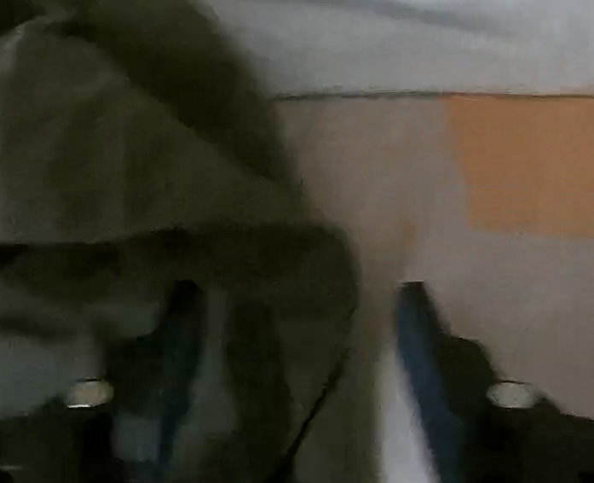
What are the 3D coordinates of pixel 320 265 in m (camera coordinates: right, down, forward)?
(0.007, 0.007, 0.157)

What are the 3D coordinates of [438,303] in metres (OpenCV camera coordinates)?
(0.041, 0.019, 0.148)

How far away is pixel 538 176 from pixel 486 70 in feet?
0.16

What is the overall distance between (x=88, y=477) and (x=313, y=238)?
104 mm

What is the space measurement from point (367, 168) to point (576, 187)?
73 mm

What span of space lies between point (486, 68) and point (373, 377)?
0.394 ft

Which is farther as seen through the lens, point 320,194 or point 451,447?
point 320,194

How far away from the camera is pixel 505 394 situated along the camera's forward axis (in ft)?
0.28

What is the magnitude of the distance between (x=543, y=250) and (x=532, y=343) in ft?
0.10

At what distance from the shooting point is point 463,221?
16.0cm

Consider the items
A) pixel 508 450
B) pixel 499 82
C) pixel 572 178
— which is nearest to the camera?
pixel 508 450

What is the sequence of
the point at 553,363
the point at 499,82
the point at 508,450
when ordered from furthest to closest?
1. the point at 499,82
2. the point at 553,363
3. the point at 508,450

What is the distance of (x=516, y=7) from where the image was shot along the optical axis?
168 millimetres

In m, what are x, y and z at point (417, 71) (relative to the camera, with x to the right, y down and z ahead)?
(0.047, -0.065, 0.192)

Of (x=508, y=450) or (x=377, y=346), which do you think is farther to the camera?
(x=377, y=346)

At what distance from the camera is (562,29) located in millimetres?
166

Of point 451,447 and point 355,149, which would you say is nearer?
point 451,447

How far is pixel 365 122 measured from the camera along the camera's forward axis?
195mm

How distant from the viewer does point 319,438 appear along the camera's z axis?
0.13 meters

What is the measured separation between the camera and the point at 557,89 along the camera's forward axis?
0.17m

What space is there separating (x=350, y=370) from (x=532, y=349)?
0.165 ft

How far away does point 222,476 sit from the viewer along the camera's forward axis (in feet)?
0.41

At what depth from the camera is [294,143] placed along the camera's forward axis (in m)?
0.20
